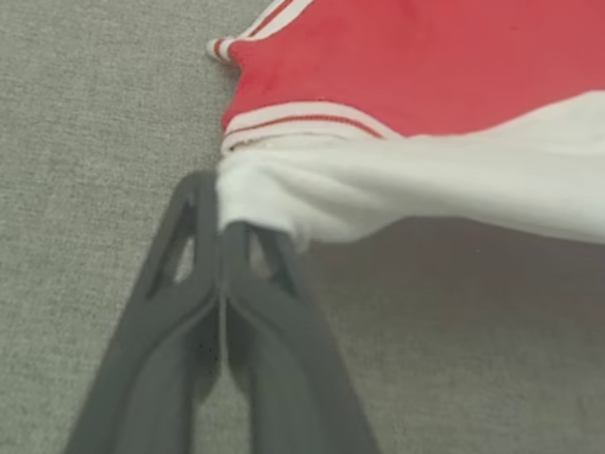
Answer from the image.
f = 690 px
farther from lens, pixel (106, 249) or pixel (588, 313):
pixel (588, 313)
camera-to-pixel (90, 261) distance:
181 millimeters
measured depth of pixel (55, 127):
207 millimeters
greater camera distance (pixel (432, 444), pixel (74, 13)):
pixel (74, 13)
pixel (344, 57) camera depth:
261 millimeters
